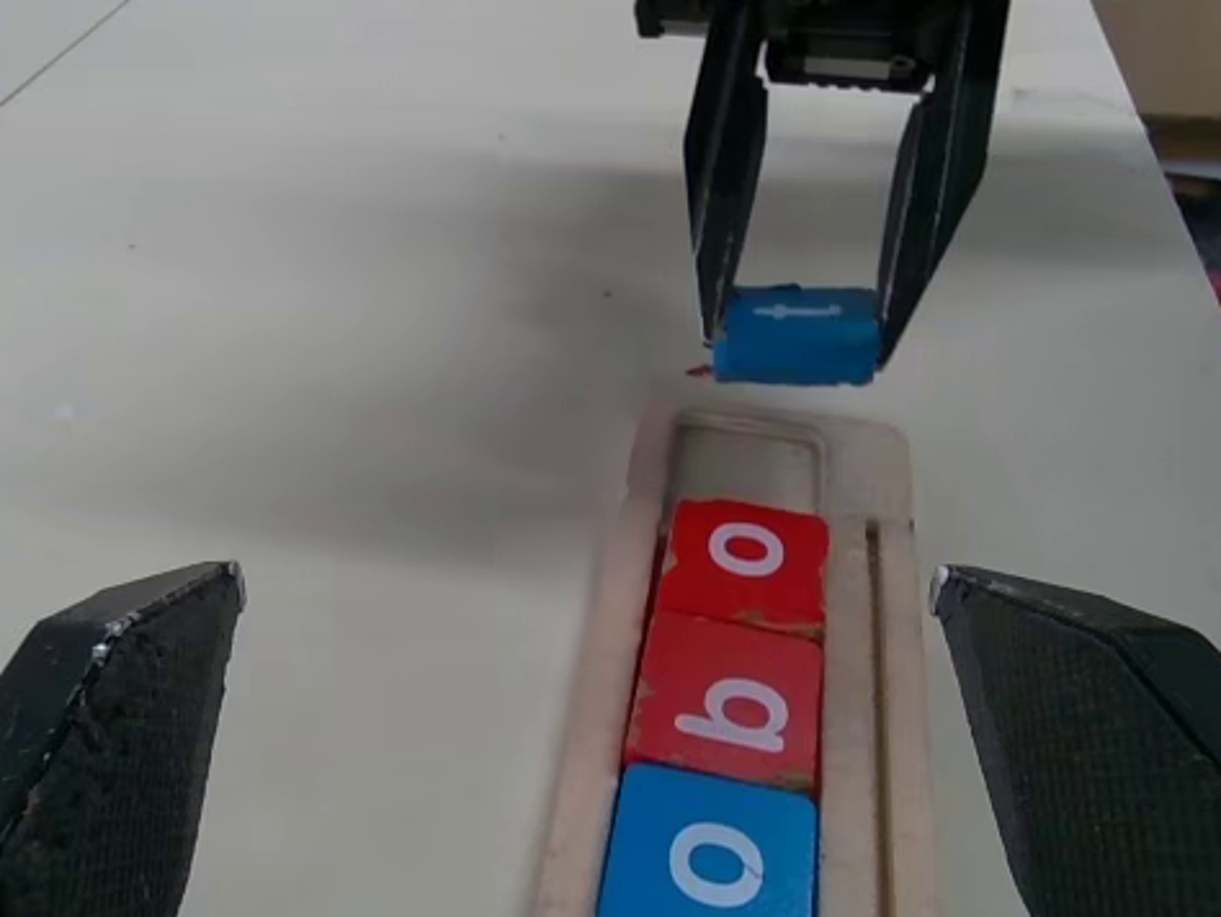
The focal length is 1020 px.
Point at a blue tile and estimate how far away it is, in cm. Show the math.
Location: (712, 864)
Endpoints: (608, 853), (813, 893)
Apparent size = √((813 - 608)² + (893 - 853)²) = 209 px
Physical size ≈ 2.9 cm
Distance = focal length · physical size / apparent size = 1020 · 2.9 / 209 = 14.2 cm
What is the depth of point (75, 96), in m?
0.356
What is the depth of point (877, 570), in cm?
19.5
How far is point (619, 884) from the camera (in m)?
0.146
